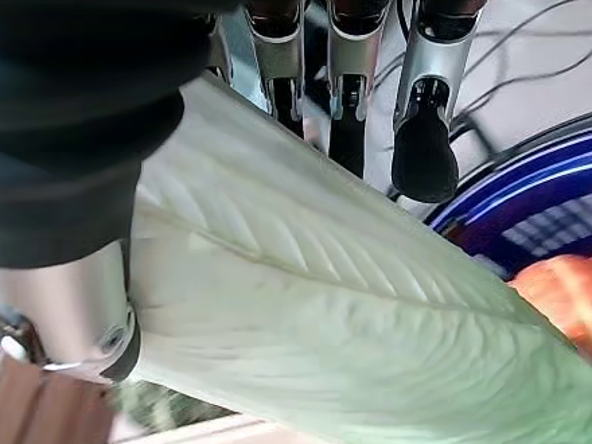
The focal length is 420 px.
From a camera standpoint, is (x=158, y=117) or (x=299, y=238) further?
(x=299, y=238)

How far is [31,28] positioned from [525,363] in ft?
0.416

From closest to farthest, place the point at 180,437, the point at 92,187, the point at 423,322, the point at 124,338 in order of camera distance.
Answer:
1. the point at 92,187
2. the point at 124,338
3. the point at 423,322
4. the point at 180,437

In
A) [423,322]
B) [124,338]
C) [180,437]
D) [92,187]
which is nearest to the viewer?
[92,187]

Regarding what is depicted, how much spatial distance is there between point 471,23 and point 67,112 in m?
0.110

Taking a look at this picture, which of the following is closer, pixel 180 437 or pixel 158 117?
pixel 158 117

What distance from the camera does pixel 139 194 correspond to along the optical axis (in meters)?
0.082

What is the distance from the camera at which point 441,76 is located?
0.435ft

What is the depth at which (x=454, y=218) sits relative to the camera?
16.69 inches

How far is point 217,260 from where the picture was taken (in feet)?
0.292

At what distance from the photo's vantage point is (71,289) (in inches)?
2.81

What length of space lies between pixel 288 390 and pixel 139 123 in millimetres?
76

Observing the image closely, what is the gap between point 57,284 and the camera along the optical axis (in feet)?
0.228

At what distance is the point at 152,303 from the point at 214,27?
54 mm

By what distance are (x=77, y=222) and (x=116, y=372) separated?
1.51 inches

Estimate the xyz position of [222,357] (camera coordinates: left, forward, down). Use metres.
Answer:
(0.017, 0.100, 0.032)

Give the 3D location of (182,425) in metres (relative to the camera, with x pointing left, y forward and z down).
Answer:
(0.098, 0.373, 0.176)

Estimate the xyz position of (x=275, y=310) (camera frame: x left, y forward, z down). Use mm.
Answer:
(5, 96, 20)

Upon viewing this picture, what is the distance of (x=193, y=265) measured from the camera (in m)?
0.089

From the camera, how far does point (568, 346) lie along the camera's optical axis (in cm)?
12.2

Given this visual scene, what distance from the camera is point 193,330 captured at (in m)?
0.095

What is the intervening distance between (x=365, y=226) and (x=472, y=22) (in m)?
0.067

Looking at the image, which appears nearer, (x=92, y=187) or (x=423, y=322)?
(x=92, y=187)
